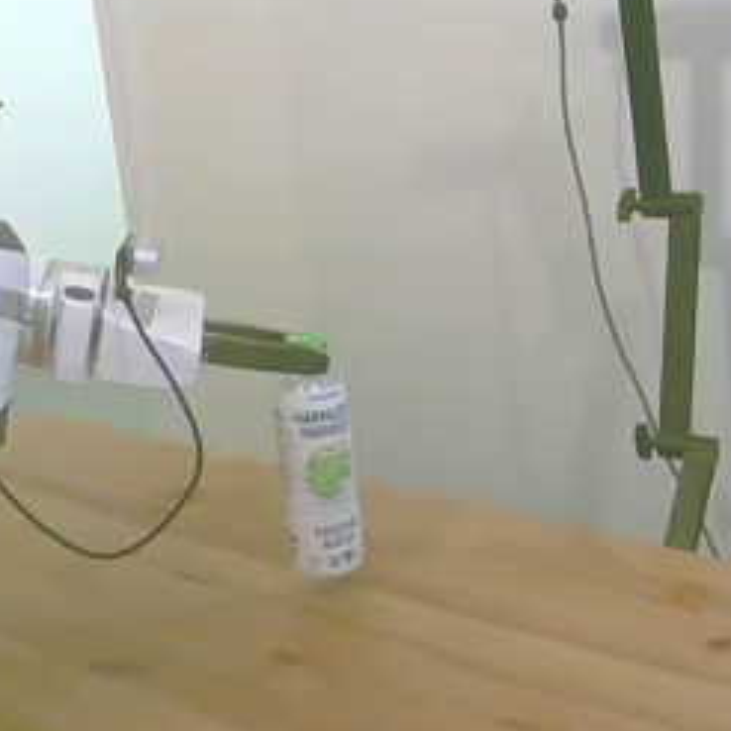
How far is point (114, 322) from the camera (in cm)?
82.9
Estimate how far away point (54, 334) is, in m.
0.877
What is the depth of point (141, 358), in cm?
82.6
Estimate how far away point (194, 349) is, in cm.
82.7
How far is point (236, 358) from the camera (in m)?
0.895
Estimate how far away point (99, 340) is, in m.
0.838
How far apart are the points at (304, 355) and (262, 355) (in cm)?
3.3
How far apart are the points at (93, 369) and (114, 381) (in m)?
0.022
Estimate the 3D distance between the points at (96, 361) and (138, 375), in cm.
3.5
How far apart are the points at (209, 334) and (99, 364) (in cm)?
9.7
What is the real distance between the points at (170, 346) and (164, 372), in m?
0.020
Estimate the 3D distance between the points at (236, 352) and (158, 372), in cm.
8.8
